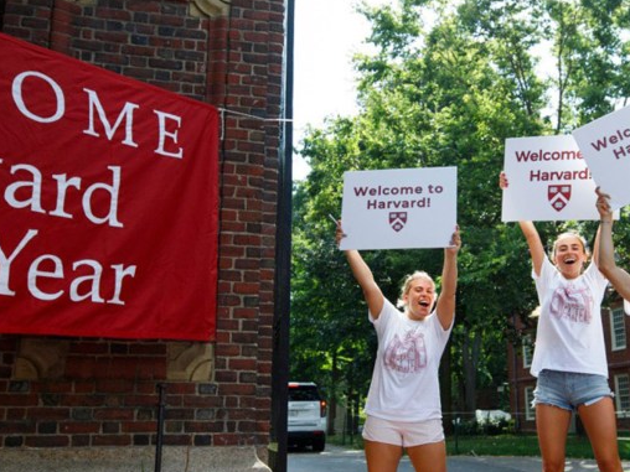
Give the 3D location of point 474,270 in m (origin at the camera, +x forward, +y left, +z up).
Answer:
(19.16, -3.85, -0.88)

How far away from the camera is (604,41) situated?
22.0 metres

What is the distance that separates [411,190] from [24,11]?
295 centimetres

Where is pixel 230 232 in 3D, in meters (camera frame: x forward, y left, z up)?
(5.24, 0.60, 0.02)

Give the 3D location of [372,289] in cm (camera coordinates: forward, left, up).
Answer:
(487, -35, -34)

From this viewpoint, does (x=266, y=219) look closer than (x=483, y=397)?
Yes

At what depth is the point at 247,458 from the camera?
15.9ft

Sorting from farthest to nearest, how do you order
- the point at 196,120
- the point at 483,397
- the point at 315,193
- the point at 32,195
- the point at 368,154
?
the point at 483,397 > the point at 315,193 > the point at 368,154 > the point at 196,120 > the point at 32,195

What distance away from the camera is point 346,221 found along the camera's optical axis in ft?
17.3

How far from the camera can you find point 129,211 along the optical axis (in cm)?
461

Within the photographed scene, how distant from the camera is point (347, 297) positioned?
26205mm

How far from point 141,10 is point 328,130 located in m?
20.8

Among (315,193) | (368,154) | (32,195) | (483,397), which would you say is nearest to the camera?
(32,195)

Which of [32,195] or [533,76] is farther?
[533,76]

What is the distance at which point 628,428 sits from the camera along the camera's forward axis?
1339 inches

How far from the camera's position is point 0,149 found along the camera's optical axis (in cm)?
419

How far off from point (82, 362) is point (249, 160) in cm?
186

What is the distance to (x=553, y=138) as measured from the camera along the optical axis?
566cm

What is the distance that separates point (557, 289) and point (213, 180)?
230 cm

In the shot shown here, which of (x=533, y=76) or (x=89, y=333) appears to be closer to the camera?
(x=89, y=333)

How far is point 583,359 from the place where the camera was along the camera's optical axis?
4.74 metres

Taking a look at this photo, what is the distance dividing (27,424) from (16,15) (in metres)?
2.79

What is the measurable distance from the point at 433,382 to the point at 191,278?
1.66 meters
